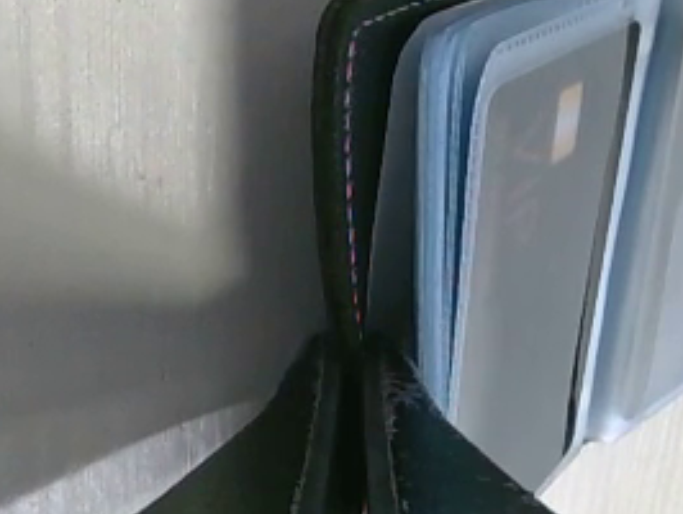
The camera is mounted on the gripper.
(1) How far is the card holder seen at (x=563, y=230) beyond the surface at (x=273, y=204) as seen from the camera in cm?
Solution: 2.9 cm.
(2) farther from camera: the surface at (x=19, y=407) or the surface at (x=579, y=88)?
Solution: The surface at (x=579, y=88).
(3) For this image, determine the depth of the surface at (x=486, y=214). In cm, please.
Solution: 14.9 cm.
(4) Need the closer of the surface at (x=278, y=268) and the surface at (x=116, y=34) to the camera.
Solution: The surface at (x=116, y=34).
(5) What distance separates the surface at (x=278, y=268) from the card holder seen at (x=563, y=230) in cm?
Solution: 5.2 cm.
